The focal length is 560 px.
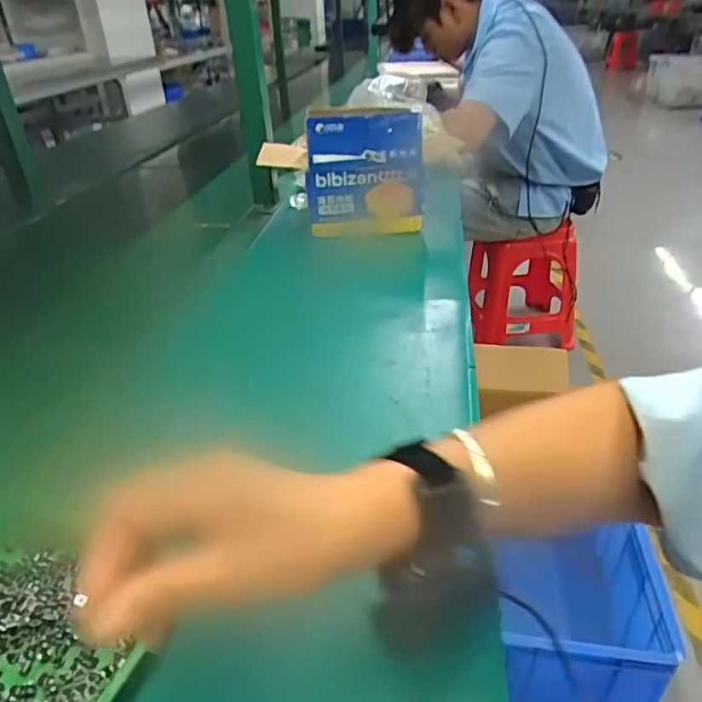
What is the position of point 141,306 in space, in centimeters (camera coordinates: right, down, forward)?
(-35.6, -7.6, 95.8)

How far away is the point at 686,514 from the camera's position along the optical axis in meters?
0.274

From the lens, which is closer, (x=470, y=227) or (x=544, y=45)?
(x=544, y=45)

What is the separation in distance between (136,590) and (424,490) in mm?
129

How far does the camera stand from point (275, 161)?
77.7 cm

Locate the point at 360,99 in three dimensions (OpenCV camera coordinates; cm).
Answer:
(2.2, -57.6, 129.0)

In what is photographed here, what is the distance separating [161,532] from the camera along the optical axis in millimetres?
213

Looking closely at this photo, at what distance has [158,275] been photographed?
94.7 cm

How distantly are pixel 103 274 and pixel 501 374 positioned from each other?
1007 millimetres

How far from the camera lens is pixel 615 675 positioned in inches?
33.13

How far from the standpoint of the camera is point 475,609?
288mm

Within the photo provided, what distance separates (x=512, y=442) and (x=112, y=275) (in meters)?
0.847

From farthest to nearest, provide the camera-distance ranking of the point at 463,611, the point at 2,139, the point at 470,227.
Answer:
the point at 470,227 → the point at 2,139 → the point at 463,611

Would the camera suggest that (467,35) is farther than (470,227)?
No

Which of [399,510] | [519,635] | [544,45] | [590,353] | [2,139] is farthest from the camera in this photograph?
[590,353]

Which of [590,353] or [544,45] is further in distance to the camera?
[590,353]

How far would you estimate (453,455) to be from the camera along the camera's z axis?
28.8cm

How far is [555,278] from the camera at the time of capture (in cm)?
221.5

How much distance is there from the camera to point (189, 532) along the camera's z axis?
215 millimetres

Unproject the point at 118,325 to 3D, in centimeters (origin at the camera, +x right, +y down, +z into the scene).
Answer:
(-40.2, -4.4, 97.6)

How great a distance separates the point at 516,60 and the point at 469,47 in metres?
0.282

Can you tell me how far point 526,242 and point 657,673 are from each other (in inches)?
48.89

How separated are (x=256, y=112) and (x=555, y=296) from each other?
4.945ft
